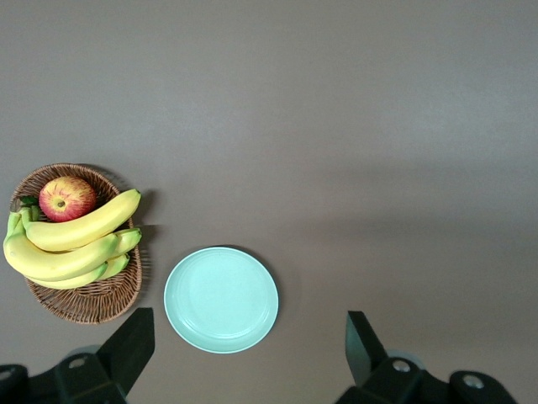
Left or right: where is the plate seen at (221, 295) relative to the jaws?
left

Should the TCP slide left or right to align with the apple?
left

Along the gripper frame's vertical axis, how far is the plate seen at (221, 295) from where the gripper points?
down 13cm

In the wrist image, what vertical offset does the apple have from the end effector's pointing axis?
up 5cm

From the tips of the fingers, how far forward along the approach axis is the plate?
about 41cm

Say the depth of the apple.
about 49cm

